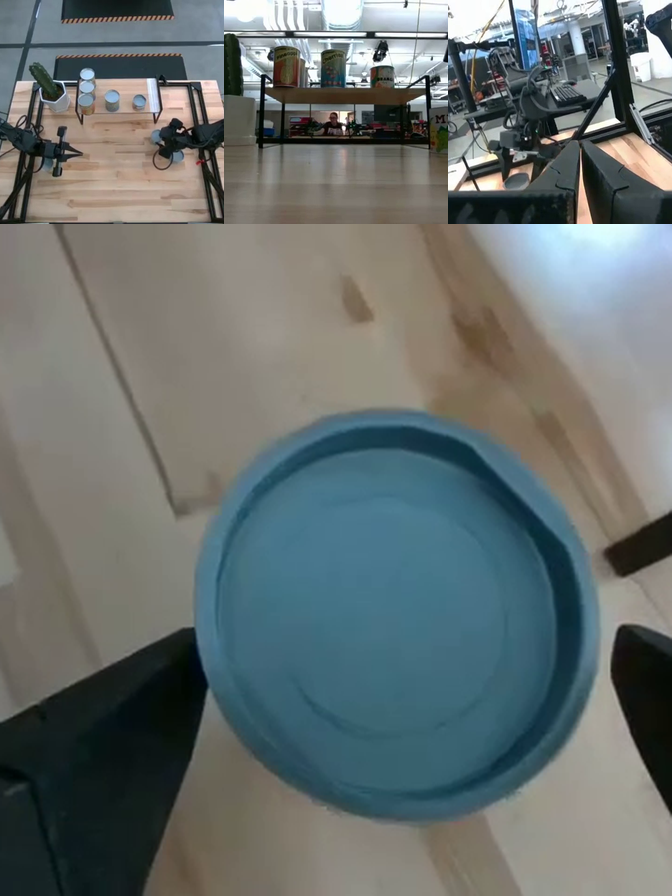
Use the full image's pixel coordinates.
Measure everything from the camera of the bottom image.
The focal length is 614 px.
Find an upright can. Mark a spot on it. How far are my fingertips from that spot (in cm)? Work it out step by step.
Where the fingertips would meet: pixel (427, 664), depth ≈ 10.9 cm
Upright can: pixel (394, 693), depth ≈ 9.4 cm
Ahead = object depth - fingertip depth = 9.4 - 10.9 = -1.5 cm
Right of the fingertips ≈ -0.7 cm
Down from the fingertips ≈ 0.2 cm
Total distance = √(ahead² + right² + down²) = √((-1.5)² + (-0.7)² + 0.2²) = 1.7 cm
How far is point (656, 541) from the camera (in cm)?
18.0
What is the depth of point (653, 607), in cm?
19.7
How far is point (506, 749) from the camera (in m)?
0.09
